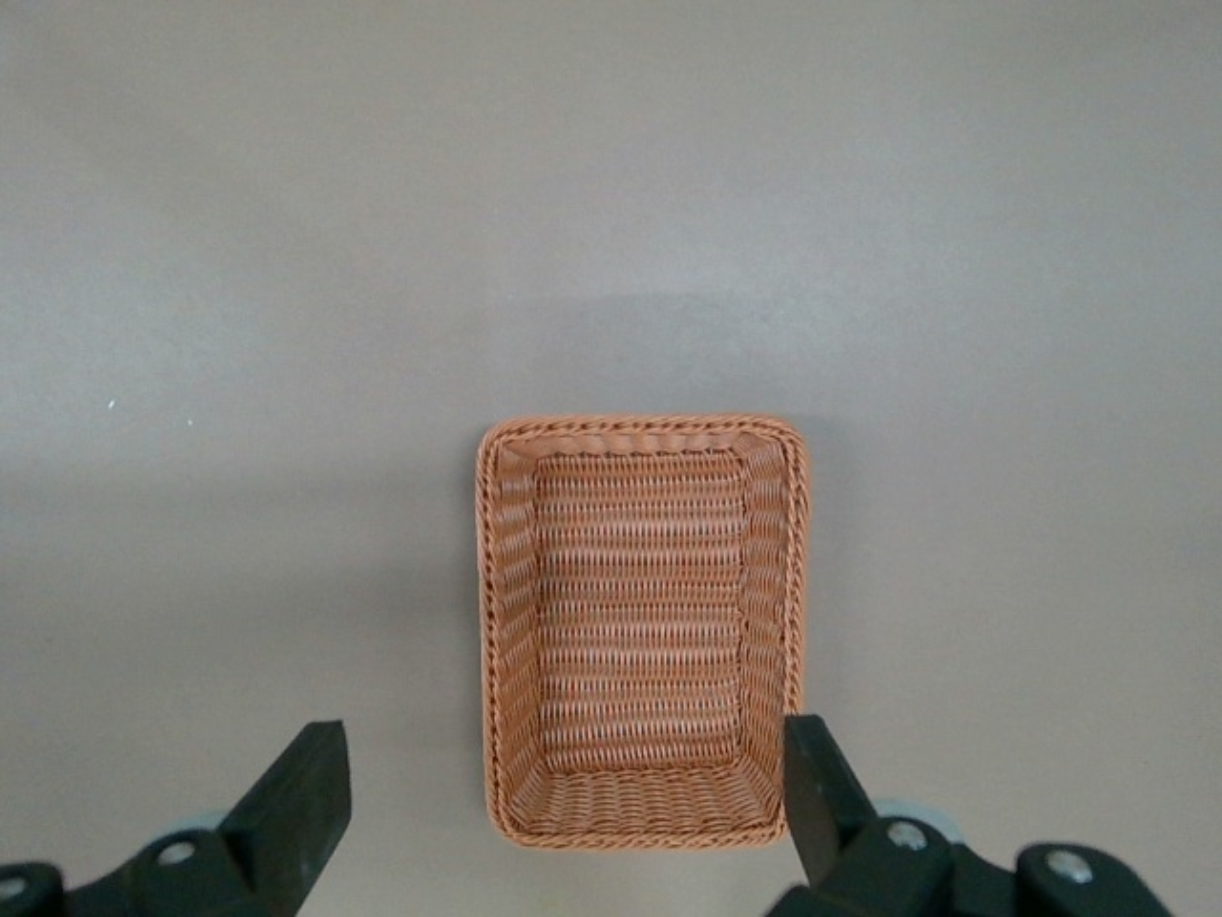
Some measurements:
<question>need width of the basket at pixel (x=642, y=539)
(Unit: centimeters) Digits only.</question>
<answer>24.0</answer>
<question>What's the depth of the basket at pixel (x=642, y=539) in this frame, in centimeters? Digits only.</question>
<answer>60.0</answer>
